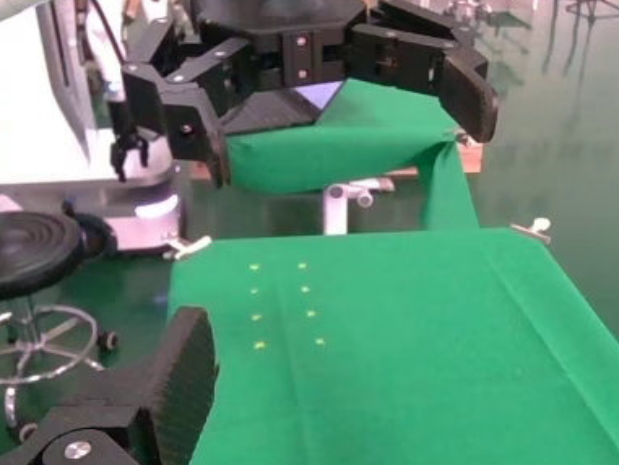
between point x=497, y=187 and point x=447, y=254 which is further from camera point x=497, y=187
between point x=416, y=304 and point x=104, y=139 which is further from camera point x=104, y=139
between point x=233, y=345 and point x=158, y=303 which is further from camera point x=158, y=303
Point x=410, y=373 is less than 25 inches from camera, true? no
